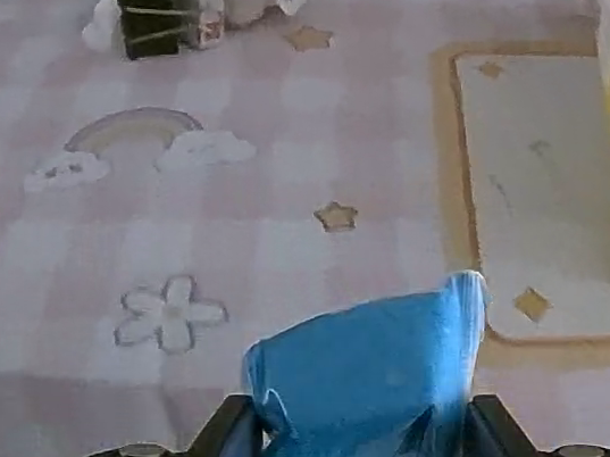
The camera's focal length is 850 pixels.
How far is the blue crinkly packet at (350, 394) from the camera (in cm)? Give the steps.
True size ≈ 3.6 cm
Edge pixels: (250, 398), (472, 391)
Size in the image = √((472 − 250)² + (398 − 391)²) = 222 px
Depth = focal length × true size ÷ size in the image = 850 × 3.6 ÷ 222 = 13.8 cm
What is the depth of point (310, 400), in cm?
13.4
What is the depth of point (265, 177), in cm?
35.4
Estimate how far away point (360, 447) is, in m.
0.131
